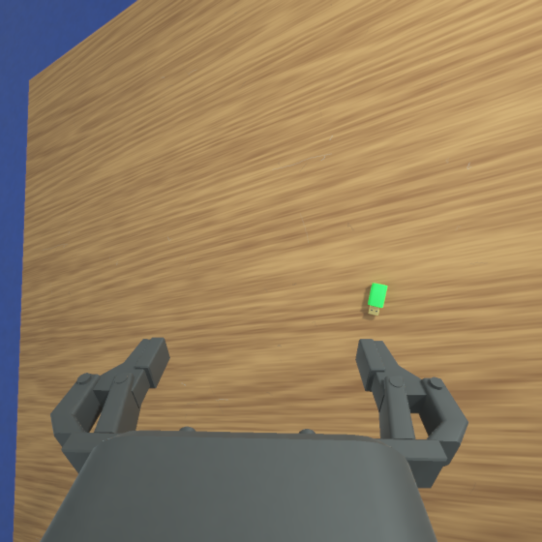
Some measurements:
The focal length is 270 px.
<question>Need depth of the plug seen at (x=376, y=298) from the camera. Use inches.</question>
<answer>The camera is 8.4 inches from the plug seen at (x=376, y=298).</answer>
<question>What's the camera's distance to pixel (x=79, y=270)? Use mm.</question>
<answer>It's about 368 millimeters away.</answer>
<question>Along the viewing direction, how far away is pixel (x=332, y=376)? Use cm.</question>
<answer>Roughly 22.6 centimeters from the viewpoint.</answer>
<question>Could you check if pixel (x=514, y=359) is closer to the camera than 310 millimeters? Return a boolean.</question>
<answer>true</answer>
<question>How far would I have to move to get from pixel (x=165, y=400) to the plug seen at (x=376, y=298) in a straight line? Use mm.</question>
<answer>Just about 242 millimeters.</answer>
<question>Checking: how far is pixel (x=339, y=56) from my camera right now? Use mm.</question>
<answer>258 millimeters.</answer>
